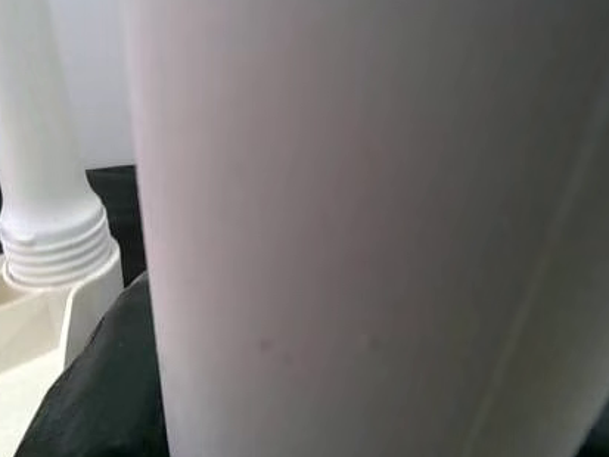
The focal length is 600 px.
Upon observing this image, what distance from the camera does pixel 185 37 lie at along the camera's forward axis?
0.046 m

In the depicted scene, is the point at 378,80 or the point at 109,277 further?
the point at 109,277

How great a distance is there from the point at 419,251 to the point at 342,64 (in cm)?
1.7

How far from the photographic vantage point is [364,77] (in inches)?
1.78

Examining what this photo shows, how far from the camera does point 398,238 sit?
51mm

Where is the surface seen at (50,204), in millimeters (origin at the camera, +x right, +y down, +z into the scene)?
(-131, -13, 301)

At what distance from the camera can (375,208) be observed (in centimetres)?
5.0

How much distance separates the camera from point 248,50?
45 mm

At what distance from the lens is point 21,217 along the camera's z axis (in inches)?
11.65

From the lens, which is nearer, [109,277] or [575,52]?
[575,52]

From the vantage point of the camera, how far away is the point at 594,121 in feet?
0.154

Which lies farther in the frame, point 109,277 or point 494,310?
point 109,277

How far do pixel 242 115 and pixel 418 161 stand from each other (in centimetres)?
1.4

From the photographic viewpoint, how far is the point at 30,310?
264 millimetres

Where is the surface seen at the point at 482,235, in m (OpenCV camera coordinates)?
(0.015, 0.000, 0.051)

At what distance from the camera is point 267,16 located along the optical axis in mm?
43

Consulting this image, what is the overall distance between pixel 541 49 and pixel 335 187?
0.060 ft

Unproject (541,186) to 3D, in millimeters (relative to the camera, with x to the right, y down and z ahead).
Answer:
(19, -3, 49)

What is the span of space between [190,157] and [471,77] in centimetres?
2.3

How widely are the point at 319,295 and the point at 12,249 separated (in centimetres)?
27.3
